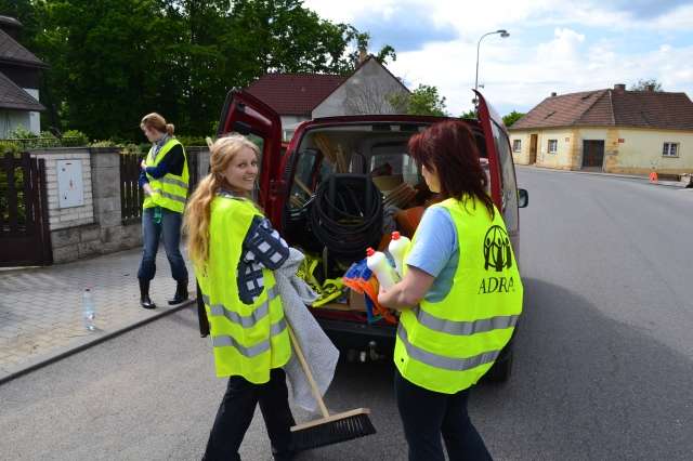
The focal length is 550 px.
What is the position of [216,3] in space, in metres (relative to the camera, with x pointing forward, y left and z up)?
(40.22, 9.47, 16.46)

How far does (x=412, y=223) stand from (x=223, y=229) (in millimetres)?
2144

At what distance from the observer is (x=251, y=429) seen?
3.39 metres

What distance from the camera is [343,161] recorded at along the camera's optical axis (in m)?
5.58

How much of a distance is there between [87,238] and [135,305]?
8.56 ft

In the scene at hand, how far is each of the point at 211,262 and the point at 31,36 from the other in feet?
165

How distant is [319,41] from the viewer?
52.0 metres

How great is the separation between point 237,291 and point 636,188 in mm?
25202

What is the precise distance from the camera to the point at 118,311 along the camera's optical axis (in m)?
5.54

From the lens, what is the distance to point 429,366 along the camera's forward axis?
83.3 inches

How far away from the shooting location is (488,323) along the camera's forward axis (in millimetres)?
2158

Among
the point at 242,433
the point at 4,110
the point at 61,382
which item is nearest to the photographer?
the point at 242,433

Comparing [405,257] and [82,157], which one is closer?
[405,257]

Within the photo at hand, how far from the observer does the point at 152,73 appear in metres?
34.1

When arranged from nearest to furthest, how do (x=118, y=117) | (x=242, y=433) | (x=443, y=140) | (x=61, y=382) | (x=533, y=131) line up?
(x=443, y=140), (x=242, y=433), (x=61, y=382), (x=118, y=117), (x=533, y=131)

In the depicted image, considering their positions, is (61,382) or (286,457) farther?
(61,382)

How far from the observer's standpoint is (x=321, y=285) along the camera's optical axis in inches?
170

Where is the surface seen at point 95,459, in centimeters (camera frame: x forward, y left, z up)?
(303, 137, -125)

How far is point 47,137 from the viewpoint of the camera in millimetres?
18375

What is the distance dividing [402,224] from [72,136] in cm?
1822

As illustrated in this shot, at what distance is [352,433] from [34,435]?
75.4 inches

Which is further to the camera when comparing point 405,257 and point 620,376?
point 620,376

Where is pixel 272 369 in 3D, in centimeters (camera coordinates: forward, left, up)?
(279, 37, -70)
